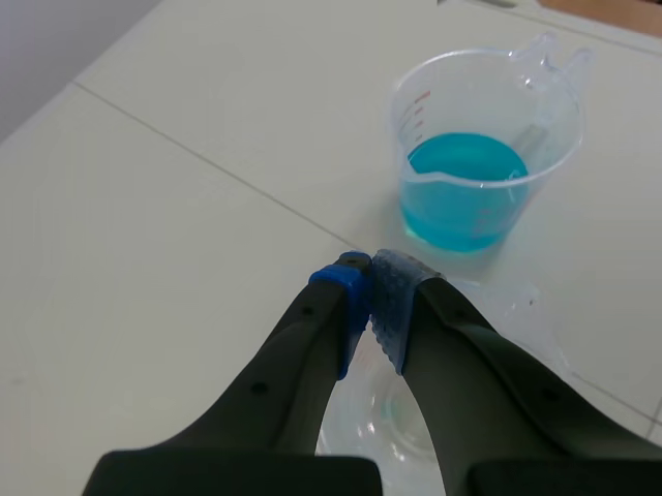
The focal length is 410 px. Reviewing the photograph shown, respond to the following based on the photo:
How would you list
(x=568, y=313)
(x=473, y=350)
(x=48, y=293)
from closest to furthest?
(x=473, y=350), (x=568, y=313), (x=48, y=293)

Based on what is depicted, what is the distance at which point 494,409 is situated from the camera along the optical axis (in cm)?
6.5

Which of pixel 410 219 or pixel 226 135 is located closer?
pixel 410 219

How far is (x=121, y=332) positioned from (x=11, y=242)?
13.9 cm

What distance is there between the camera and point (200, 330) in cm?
27.0

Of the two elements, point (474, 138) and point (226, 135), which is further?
point (226, 135)

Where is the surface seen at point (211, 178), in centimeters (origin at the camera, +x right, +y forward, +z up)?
(-9.7, 32.2, 6.2)

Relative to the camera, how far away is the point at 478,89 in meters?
0.237

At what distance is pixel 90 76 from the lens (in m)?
0.396

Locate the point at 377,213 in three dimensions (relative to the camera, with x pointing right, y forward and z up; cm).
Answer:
(3.0, 28.6, 3.0)

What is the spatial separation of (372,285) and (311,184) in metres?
0.198

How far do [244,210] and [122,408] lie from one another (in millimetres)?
155

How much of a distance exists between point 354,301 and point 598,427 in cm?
6.0

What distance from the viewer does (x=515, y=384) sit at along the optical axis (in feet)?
0.208

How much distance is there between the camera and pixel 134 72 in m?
0.389

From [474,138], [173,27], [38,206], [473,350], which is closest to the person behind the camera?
[473,350]

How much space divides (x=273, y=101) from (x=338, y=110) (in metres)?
0.059

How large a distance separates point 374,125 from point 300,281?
140 millimetres

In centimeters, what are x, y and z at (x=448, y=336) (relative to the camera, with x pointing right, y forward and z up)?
(2.3, 8.1, -1.6)

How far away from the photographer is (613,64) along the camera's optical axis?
12.14 inches

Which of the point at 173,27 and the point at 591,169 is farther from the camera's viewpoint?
the point at 173,27

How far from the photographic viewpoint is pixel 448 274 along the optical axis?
26.0 cm

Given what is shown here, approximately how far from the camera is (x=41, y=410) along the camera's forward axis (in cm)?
26.3
